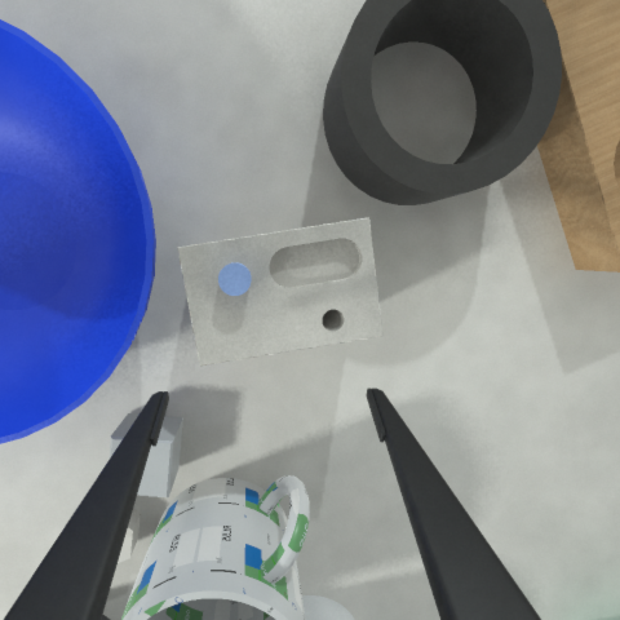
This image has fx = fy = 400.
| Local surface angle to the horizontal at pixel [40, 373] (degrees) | 44 degrees |
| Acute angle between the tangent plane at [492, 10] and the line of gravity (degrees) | 0 degrees |
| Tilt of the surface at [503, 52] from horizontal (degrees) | 90 degrees |
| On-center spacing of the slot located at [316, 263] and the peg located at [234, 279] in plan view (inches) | 1.4 in |
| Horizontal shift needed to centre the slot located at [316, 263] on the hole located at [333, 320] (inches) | 1.1 in |
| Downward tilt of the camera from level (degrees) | 78 degrees |
